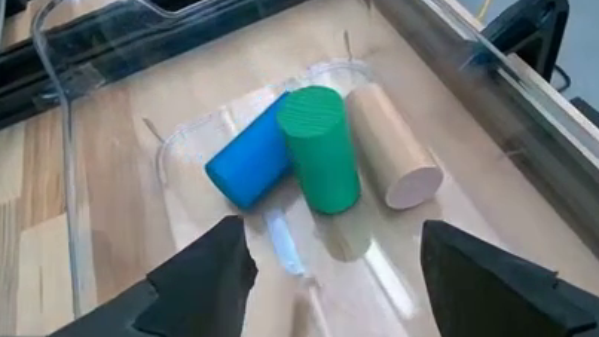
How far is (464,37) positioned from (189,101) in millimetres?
180

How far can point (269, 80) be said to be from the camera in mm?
321

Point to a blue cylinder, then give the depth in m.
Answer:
(251, 161), 0.245 m

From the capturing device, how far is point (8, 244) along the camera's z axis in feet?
0.949

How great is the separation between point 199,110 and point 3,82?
0.163 metres

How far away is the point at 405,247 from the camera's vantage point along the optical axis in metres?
0.229

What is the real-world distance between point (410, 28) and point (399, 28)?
0.42 inches

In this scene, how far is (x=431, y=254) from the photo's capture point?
9.8 centimetres

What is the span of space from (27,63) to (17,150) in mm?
75

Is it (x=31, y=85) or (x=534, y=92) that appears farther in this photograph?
(x=31, y=85)

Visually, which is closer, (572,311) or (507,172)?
(572,311)

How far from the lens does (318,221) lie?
0.810 ft

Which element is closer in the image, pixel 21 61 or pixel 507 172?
pixel 507 172

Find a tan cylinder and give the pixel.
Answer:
(390, 153)

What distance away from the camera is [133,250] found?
0.265m

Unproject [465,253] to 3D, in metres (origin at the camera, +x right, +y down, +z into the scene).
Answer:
(0.029, 0.015, 0.085)

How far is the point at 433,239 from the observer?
97mm

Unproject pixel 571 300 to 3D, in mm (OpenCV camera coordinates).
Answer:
(38, 18, 68)

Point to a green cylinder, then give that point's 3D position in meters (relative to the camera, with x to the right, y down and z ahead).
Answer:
(323,150), at (0.010, -0.008, 0.205)

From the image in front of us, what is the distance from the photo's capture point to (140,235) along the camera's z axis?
0.270 metres
